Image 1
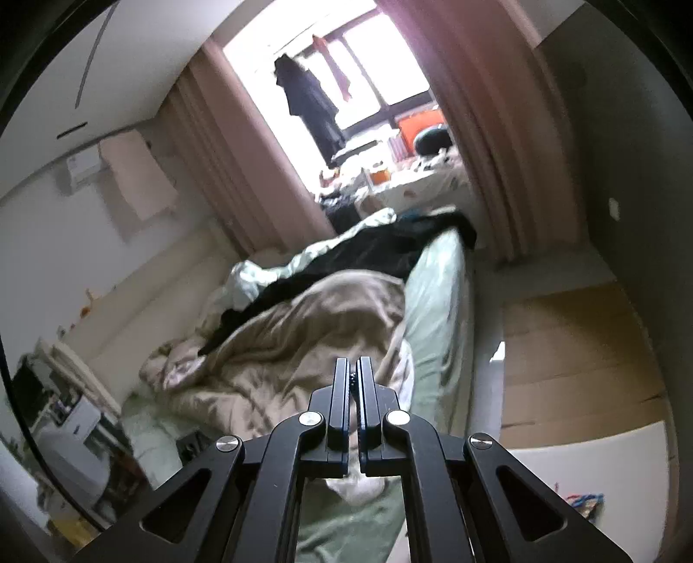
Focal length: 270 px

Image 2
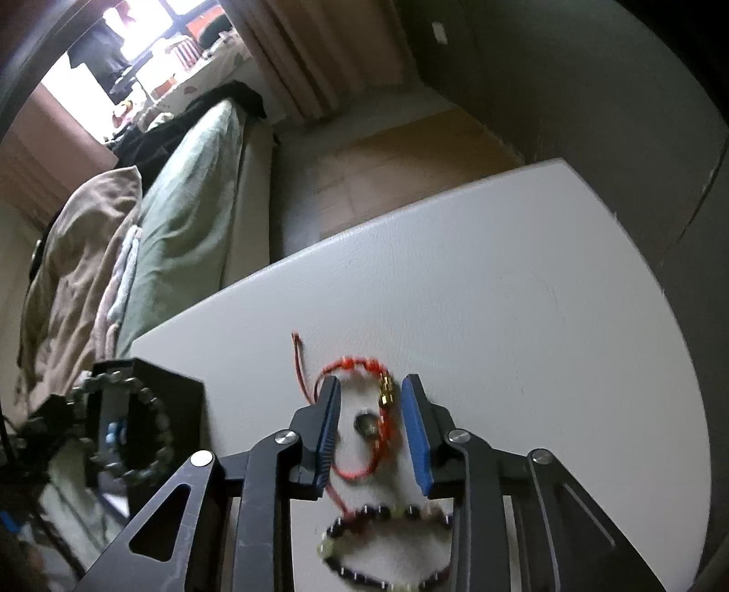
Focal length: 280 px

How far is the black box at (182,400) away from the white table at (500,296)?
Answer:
19.5 cm
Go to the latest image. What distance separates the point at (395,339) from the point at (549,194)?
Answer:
12.8 cm
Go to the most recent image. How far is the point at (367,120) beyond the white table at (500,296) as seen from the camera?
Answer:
90.8 cm
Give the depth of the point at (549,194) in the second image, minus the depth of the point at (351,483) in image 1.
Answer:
-24.6 cm
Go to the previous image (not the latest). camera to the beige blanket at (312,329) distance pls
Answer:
68.6 cm
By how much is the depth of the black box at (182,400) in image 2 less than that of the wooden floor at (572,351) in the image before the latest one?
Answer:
60.1 cm
